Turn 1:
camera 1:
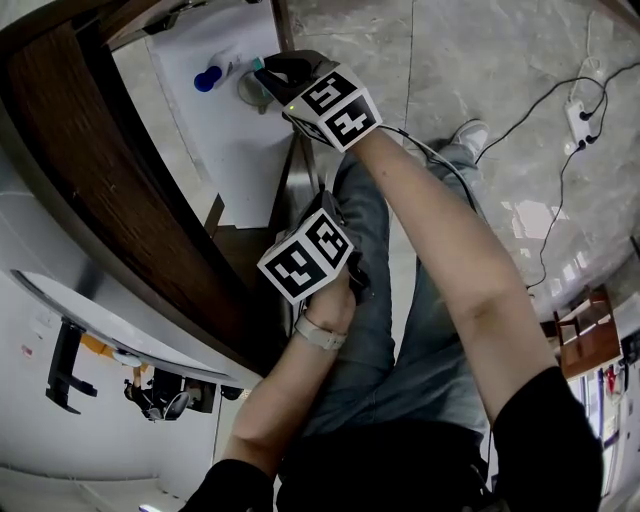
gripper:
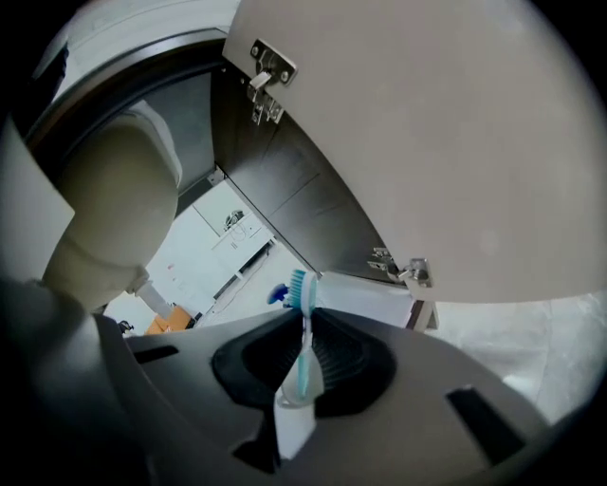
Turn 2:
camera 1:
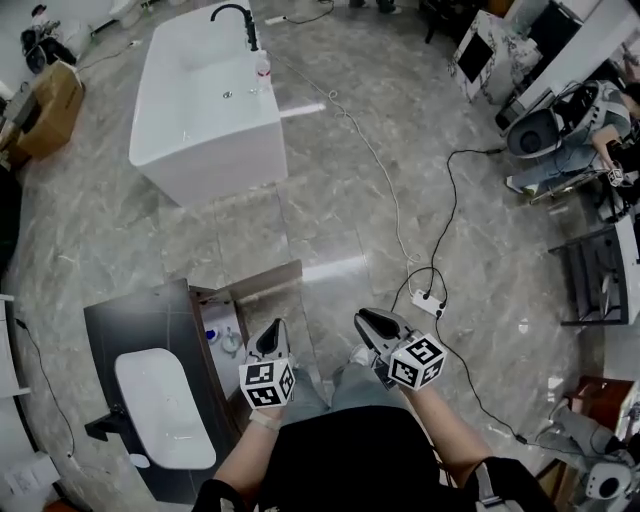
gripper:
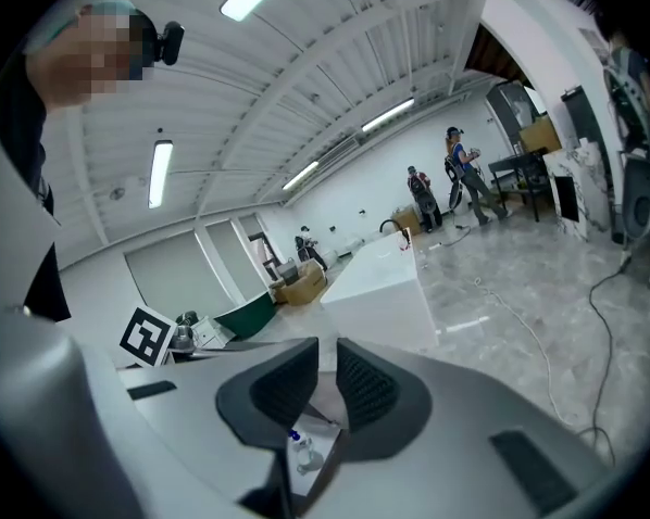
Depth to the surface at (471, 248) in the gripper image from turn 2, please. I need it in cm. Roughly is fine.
184

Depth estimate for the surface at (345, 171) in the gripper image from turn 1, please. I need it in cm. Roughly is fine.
13

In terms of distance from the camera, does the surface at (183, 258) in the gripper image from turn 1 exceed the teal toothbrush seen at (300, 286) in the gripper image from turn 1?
yes

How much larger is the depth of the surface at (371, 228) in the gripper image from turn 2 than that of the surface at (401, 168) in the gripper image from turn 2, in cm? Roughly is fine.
84

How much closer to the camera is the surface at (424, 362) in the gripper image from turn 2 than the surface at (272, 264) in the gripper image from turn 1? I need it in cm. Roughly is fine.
208

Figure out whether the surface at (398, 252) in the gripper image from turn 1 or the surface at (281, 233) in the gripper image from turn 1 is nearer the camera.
surface at (398, 252) in the gripper image from turn 1

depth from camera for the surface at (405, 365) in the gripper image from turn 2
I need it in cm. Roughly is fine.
6

